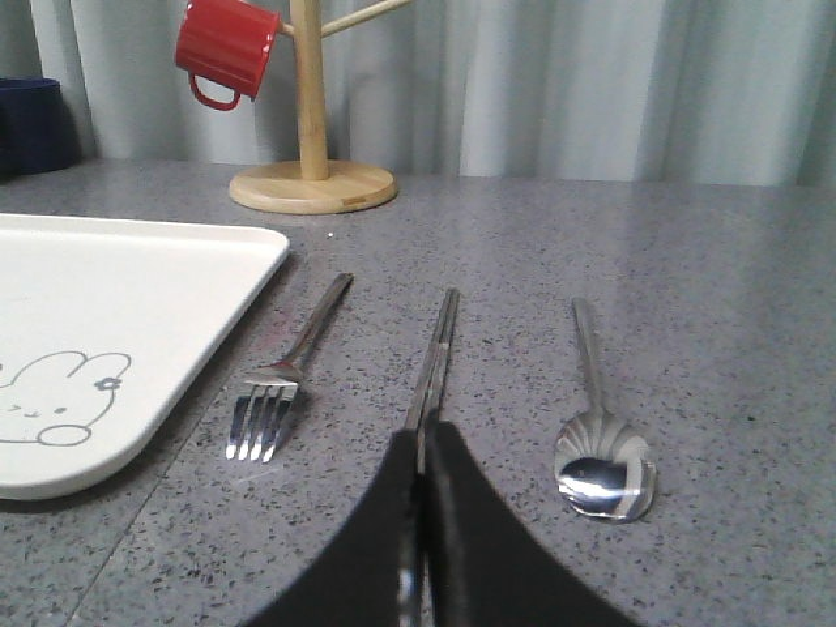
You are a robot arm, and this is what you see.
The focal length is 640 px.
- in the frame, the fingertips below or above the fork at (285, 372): Below.
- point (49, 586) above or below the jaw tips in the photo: Below.
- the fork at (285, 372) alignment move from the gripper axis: Left by 2.5in, then down by 2.6in.
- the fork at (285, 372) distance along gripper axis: 6.6in.
